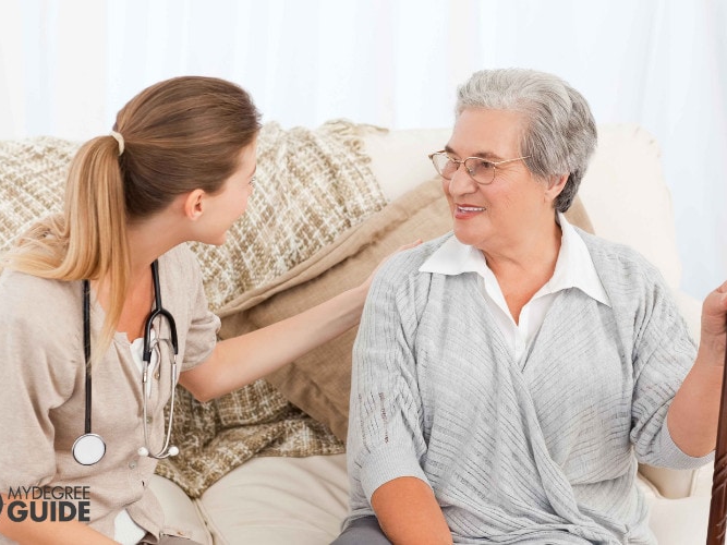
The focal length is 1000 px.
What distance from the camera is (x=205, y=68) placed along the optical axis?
3.08m

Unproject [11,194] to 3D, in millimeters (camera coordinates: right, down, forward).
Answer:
(-787, -174, 2225)

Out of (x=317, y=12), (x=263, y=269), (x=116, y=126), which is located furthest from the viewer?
(x=317, y=12)

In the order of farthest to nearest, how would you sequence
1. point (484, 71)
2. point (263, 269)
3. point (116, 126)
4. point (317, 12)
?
point (317, 12) > point (263, 269) > point (484, 71) > point (116, 126)

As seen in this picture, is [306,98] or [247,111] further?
[306,98]

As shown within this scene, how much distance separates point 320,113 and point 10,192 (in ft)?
4.07

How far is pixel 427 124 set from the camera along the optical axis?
10.9ft

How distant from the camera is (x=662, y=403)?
1.66m

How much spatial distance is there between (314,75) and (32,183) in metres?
1.18

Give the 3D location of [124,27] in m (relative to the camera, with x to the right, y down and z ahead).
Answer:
(-0.72, -0.74, 3.01)

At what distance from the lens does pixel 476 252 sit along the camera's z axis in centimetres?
181

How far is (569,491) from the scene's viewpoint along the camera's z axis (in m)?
1.68

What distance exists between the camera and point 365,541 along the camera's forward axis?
163 cm

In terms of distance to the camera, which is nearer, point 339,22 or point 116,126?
point 116,126

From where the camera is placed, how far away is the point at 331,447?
2.27 meters

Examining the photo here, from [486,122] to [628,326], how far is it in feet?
1.41

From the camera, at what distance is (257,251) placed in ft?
7.46

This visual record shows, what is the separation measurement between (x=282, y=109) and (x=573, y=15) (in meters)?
1.03

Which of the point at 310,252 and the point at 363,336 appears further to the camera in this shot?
the point at 310,252

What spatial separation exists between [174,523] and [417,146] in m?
1.06

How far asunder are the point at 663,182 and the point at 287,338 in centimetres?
112

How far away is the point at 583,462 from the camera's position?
171 centimetres

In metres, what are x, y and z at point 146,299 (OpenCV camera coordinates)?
(-0.35, 0.04, 1.63)
